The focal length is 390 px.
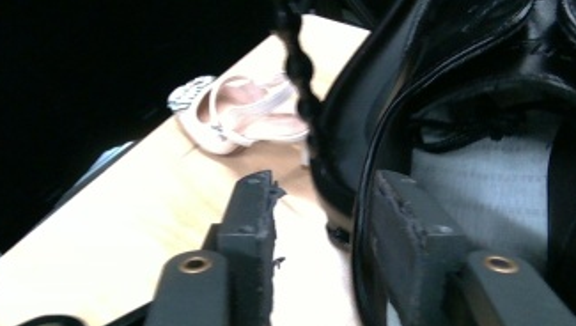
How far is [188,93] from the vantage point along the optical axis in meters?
0.453

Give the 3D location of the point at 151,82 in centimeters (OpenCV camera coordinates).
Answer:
(-38.5, -22.6, 110.4)

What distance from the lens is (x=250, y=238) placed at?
0.251 ft

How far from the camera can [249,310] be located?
79mm

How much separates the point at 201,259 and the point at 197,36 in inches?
45.68

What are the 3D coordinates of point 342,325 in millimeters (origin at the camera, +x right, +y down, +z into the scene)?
(41, 122, 284)

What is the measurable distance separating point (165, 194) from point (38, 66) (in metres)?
0.705

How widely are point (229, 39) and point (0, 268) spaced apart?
963 millimetres

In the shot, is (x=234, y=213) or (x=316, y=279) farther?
(x=316, y=279)

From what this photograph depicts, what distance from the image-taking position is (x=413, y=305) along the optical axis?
0.074m

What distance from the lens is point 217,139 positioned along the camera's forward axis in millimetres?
403

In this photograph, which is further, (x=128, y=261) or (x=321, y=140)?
(x=128, y=261)

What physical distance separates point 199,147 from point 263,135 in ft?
0.399

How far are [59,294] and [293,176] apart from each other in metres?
0.252

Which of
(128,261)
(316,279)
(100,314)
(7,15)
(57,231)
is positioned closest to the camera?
(316,279)

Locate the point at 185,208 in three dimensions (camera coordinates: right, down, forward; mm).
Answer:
(-105, 47, 393)

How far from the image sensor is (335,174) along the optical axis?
0.242 metres

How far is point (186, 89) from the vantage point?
45.7 centimetres

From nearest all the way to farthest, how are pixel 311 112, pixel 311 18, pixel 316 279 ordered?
1. pixel 311 112
2. pixel 316 279
3. pixel 311 18

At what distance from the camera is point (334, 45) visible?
510 mm

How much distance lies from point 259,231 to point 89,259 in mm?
369

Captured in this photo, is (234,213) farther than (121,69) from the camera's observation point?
No

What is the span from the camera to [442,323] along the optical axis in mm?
74
